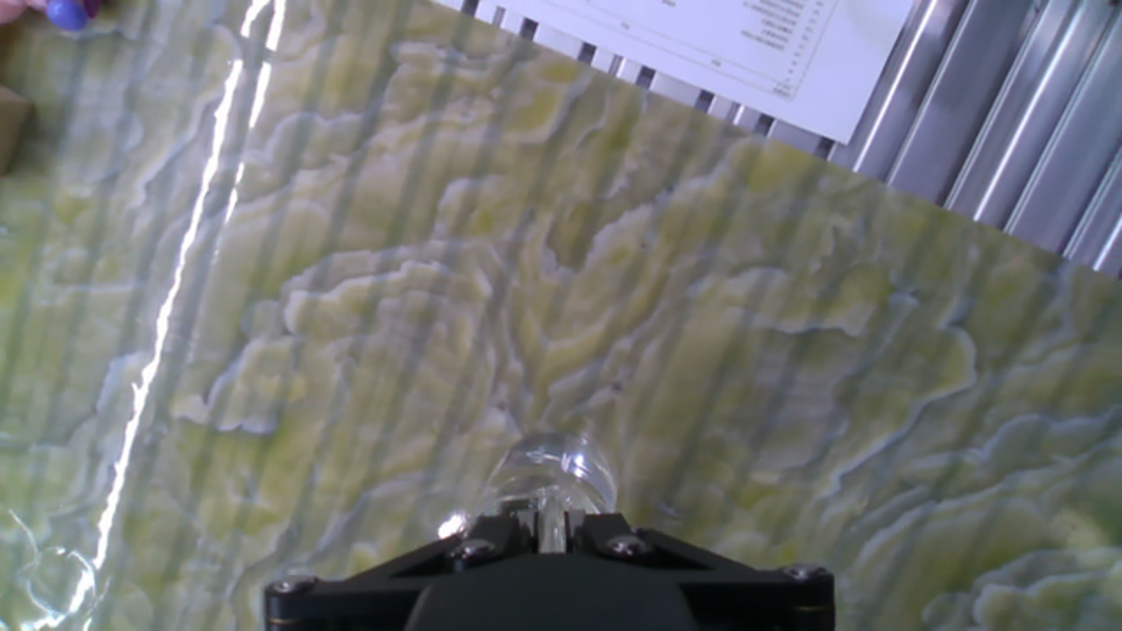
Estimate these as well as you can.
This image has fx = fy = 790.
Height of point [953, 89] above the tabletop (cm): 0
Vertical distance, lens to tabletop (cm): 51
